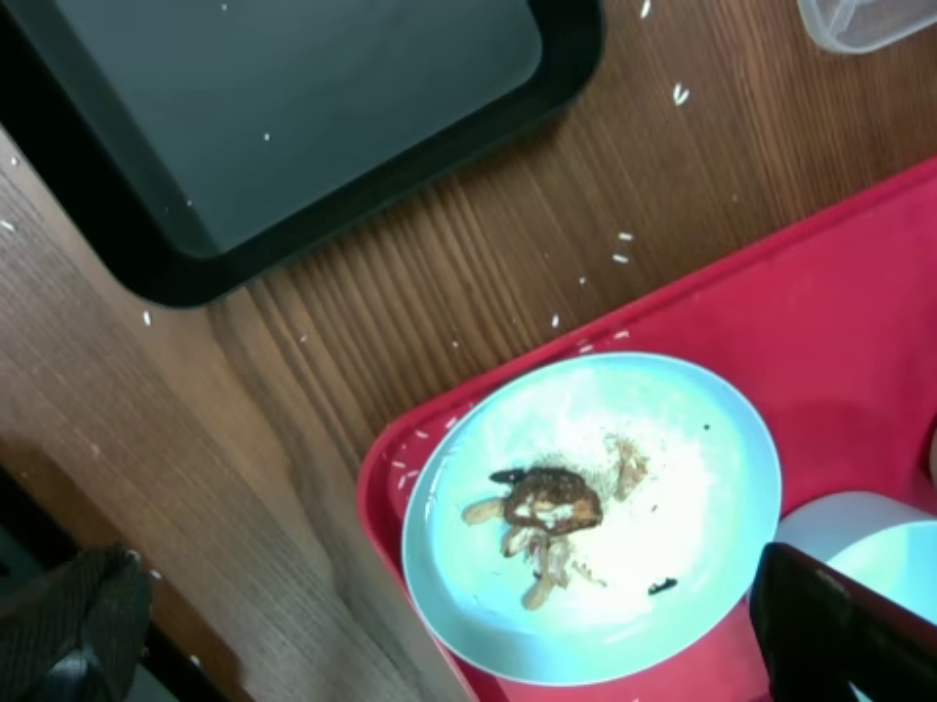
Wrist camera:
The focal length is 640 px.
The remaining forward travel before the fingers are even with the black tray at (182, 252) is one hundred seventy-two millimetres.
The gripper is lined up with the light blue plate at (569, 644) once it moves sixty-two millimetres right and two hundred fourteen millimetres down.
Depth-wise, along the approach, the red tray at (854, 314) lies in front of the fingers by two hundred ten millimetres.
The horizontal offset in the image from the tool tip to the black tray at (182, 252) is one hundred seven millimetres left.
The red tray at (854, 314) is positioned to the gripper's right.
